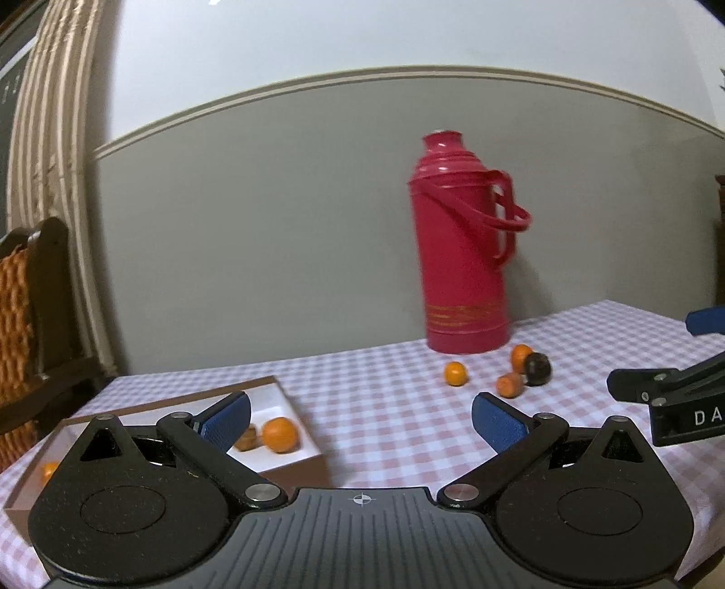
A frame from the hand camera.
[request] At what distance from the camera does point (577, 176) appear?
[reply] Around 62.3 centimeters.
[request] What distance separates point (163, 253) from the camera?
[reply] It's roughly 63.0 centimeters from the lens.
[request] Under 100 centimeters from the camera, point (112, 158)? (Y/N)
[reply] Y
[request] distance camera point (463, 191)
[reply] I'd say 47.7 centimeters.
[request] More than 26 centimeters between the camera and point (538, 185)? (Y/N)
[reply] Y
